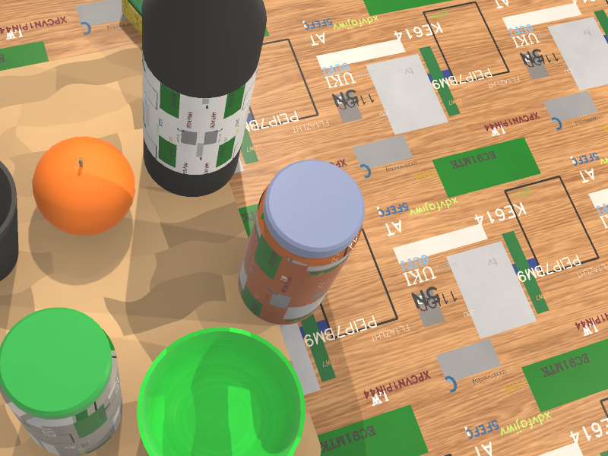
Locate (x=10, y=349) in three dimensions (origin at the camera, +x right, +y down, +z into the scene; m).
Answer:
(-0.161, 0.066, 0.473)

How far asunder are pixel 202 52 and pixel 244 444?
10.89 inches

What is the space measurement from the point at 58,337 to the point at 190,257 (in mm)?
193

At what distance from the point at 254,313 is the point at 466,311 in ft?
0.557

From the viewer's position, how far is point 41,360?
1.552 feet

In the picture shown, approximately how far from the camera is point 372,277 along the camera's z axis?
0.682 meters

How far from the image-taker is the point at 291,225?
0.518 metres

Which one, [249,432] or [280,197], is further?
[249,432]

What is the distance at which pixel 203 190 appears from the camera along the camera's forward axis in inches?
26.53

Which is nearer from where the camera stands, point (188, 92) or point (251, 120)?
point (188, 92)

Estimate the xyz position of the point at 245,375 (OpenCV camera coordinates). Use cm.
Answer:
(-4.3, 10.7, 62.5)

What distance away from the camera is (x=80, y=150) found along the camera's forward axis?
60.9 cm

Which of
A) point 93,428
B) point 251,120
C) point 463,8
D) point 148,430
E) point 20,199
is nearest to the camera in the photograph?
point 93,428

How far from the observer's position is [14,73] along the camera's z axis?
0.698 meters

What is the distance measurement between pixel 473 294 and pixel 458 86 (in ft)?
0.638

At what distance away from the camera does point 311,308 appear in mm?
626

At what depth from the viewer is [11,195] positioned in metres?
0.561

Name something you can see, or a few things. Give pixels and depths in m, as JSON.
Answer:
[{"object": "bowl", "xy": [221, 397], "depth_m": 0.621}]
